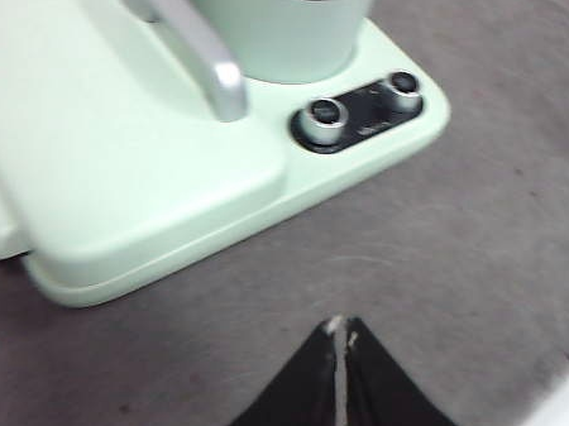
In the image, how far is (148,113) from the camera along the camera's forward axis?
0.38 m

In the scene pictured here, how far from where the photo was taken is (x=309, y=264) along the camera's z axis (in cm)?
43.7

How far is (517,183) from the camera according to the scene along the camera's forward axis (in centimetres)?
52.4

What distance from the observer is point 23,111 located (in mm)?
365

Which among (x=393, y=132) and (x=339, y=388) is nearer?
(x=339, y=388)

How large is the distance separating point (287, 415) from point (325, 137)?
35.1cm

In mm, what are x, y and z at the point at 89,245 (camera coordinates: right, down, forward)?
(-105, 18, 325)

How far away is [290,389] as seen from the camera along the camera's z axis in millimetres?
92

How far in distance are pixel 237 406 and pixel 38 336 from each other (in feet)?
0.43

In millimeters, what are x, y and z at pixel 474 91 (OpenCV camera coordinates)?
(202, -129, 592)

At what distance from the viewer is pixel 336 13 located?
1.383ft

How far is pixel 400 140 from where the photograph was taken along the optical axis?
1.484ft

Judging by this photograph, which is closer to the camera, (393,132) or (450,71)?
(393,132)

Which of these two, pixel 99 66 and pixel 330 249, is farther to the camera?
pixel 330 249

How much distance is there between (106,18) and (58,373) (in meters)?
0.24

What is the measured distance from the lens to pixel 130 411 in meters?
0.36

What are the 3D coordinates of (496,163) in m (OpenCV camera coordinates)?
(0.203, -0.047, 0.534)

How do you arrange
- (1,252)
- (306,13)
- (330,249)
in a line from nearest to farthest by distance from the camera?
(1,252) → (306,13) → (330,249)

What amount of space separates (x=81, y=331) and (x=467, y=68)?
465 millimetres

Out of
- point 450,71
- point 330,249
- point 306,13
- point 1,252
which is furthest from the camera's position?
point 450,71

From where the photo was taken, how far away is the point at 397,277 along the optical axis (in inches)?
17.43

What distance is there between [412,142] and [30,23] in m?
0.29

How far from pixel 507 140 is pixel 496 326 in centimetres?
21.3
